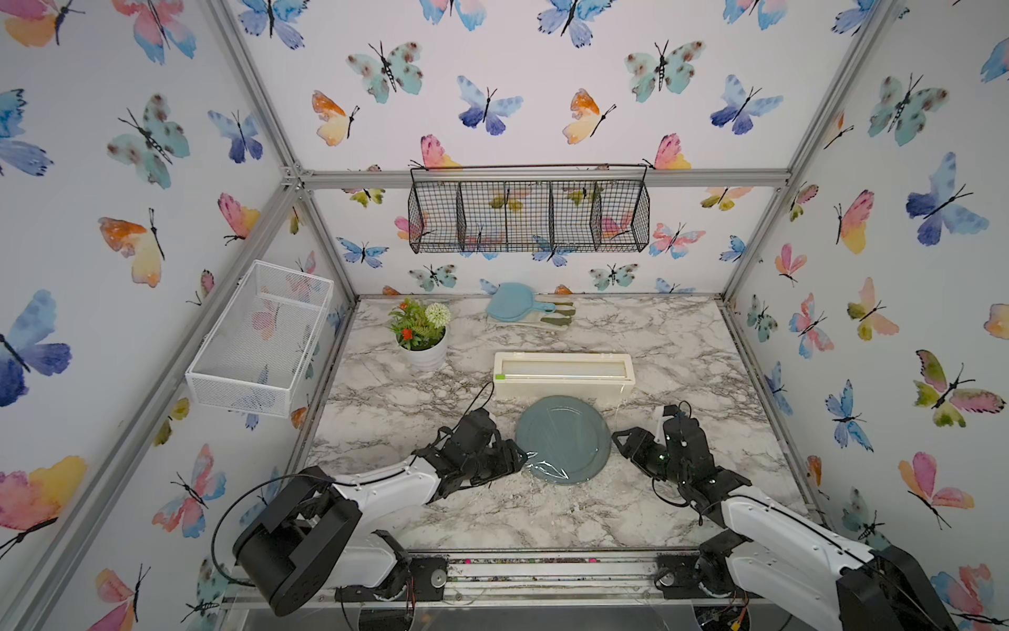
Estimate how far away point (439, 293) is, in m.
1.263
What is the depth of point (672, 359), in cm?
108.5
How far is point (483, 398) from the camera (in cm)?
100.3
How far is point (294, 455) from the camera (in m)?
0.963
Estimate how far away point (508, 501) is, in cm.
85.0
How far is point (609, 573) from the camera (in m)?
0.766
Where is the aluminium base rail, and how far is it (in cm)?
(513, 577), 76.7 cm
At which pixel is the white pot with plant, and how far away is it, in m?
(420, 332), 0.949 m
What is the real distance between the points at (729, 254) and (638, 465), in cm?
72.2
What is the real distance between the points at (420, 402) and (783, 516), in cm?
77.1
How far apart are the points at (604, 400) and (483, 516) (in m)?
0.401
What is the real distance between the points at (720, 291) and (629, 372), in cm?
52.1
